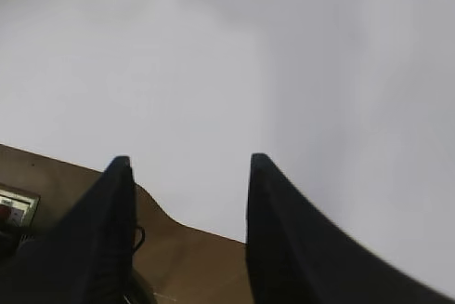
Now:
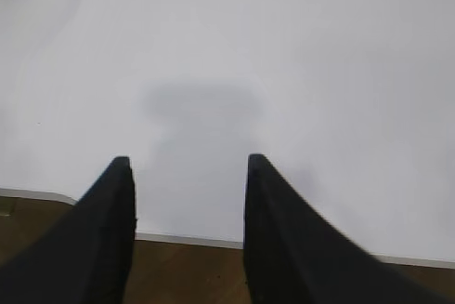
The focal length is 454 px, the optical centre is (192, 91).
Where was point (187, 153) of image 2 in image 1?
[241, 162]
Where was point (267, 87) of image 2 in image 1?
[331, 106]
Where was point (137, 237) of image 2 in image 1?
[188, 229]
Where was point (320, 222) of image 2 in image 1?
on the gripper
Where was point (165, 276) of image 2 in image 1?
hidden
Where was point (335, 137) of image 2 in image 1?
[383, 169]
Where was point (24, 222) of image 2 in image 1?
hidden
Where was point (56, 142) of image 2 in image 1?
[130, 131]
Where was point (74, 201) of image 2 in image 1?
[141, 188]
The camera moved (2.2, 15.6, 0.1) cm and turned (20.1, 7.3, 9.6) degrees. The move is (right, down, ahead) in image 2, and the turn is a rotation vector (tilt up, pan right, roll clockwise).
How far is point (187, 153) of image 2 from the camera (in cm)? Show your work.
Same point in image 1: (241, 162)
Lens distortion: small
Corrected for the turn = (241, 162) rotated by (-20.1, -7.3, -9.6) degrees = (212, 335)
Shift in y = 335 − 153 = 182 px
Pixels from centre = 335 − 91 = 244 px
Depth = (focal length × move down − pixels from centre × move ahead) / shift = (454 × 15.6 − 244 × 0.1) / 182 = (7082.4 − 24.4) / 182 = 7058 / 182 = 38.8 cm
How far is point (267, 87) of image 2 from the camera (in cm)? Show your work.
Same point in image 1: (331, 106)
Lens distortion: small
Corrected for the turn = (331, 106) rotated by (-20.1, -7.3, -9.6) degrees = (291, 250)
Shift in y = 250 − 87 = 163 px
Pixels from centre = 250 − 91 = 159 px
Depth = (focal length × move down − pixels from centre × move ahead) / shift = (454 × 15.6 − 159 × 0.1) / 163 = (7082.4 − 15.9) / 163 = 7066.5 / 163 = 43.4 cm
